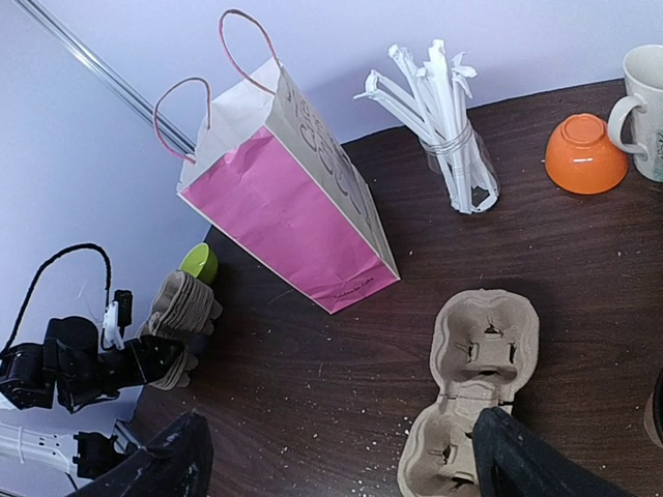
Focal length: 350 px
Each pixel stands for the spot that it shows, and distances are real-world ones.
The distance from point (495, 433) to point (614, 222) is three hundred sixty-seven millimetres.
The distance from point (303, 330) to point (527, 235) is three hundred thirty-two millimetres.
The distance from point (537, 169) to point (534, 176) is thirteen millimetres.
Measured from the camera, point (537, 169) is four hundred twelve millimetres away.
